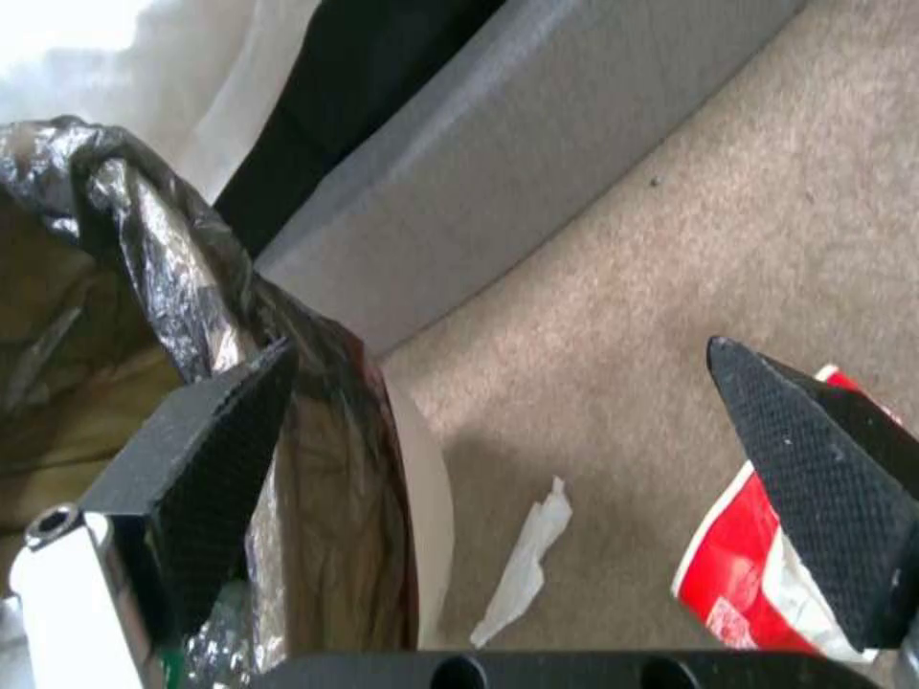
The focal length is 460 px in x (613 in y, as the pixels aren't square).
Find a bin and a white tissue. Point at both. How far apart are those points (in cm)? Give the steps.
Bin: pixel (173, 248), depth ≈ 13.2 cm
White tissue: pixel (526, 555), depth ≈ 43.4 cm
Difference across the image ≈ 22.2 cm
Depth difference = 43.4 − 13.2 = 30.2 cm
Total distance = √(difference across the image² + depth difference²) = √(22.2² + 30.2²) = 37.5 cm
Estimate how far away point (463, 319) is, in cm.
56.3
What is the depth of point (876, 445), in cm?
7.6
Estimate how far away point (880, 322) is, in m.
0.336
